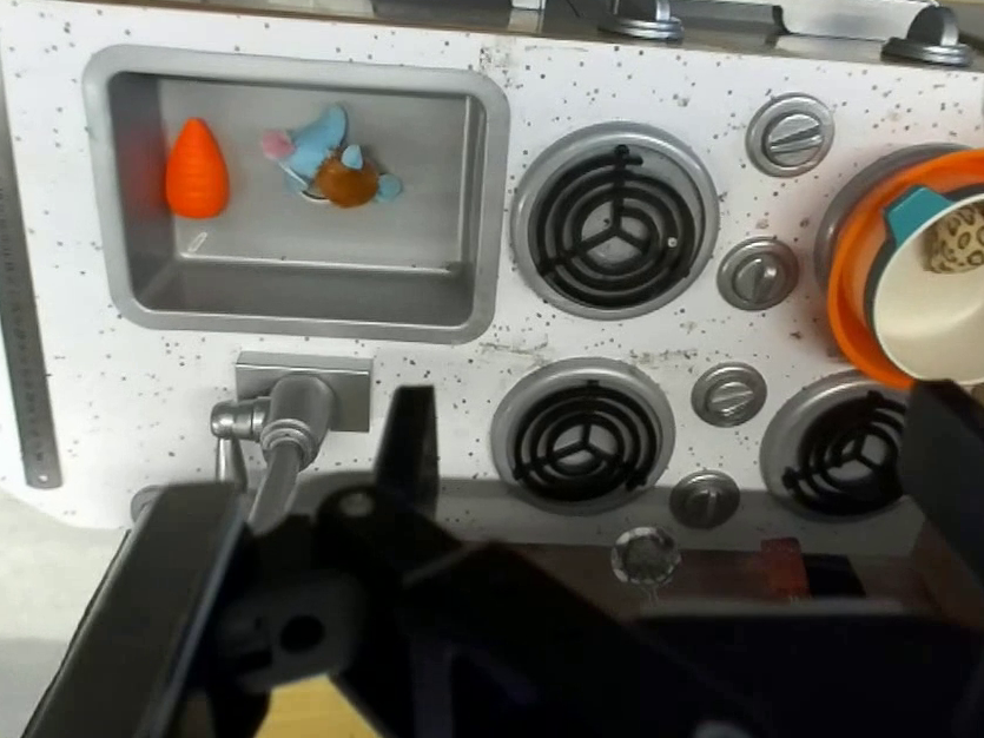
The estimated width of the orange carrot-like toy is 4.3 centimetres.
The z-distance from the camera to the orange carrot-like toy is 62.6 centimetres.
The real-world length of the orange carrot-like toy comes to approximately 7.4 centimetres.
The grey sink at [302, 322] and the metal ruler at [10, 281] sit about 20.3 centimetres from each other.
